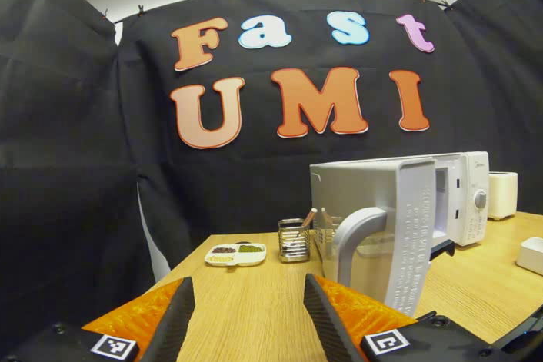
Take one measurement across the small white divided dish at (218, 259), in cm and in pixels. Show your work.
True span ≈ 16.1 cm
Edge pixels: (204, 256), (265, 253)
Span in pixels = √((265 − 204)² + (256 − 253)²) = 61 px
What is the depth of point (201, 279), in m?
0.483
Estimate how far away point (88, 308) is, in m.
0.576
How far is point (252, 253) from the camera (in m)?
0.619
